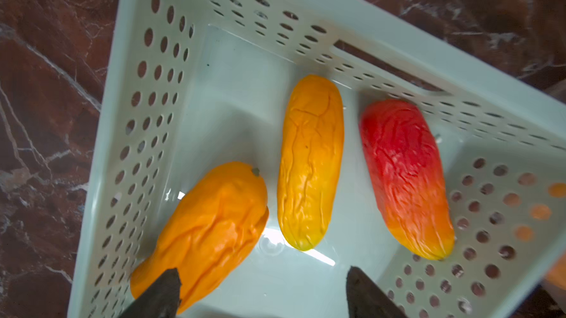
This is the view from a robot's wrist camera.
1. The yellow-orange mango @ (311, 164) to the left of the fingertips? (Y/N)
N
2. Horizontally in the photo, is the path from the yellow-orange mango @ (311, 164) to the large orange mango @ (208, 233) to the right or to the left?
Left
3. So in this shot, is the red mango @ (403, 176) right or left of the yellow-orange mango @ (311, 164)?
Right
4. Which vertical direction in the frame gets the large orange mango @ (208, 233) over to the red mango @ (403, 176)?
Up
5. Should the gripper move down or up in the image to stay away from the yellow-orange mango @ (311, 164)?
Down
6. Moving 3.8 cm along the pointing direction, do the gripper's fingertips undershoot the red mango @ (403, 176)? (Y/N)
Y
